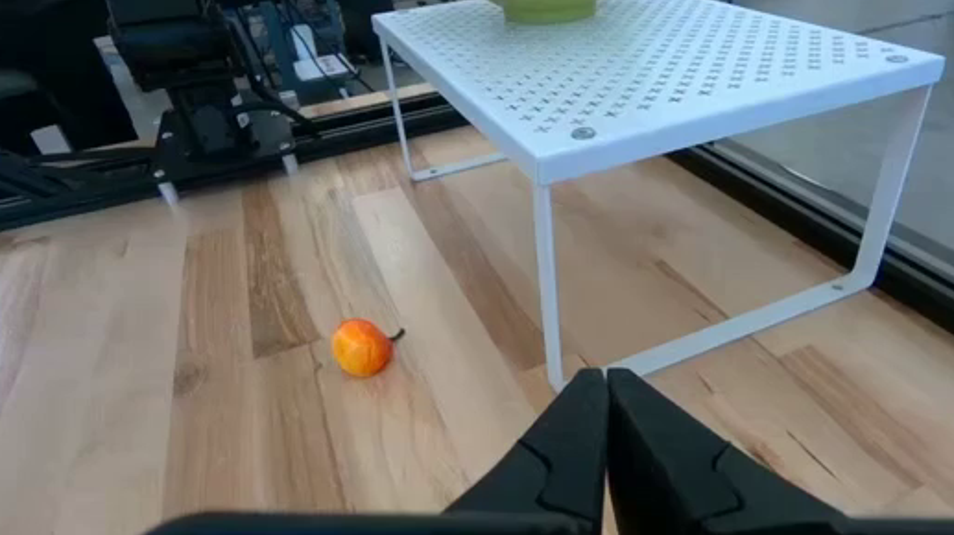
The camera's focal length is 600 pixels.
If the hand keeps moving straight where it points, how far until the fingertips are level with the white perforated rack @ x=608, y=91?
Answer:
19.9 centimetres.
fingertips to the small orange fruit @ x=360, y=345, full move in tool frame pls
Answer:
Left: 11.5 centimetres; down: 8.8 centimetres; forward: 19.7 centimetres.
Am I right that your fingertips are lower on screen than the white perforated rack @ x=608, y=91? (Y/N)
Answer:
Y.
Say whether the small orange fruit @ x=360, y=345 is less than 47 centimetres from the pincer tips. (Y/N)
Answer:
Y.
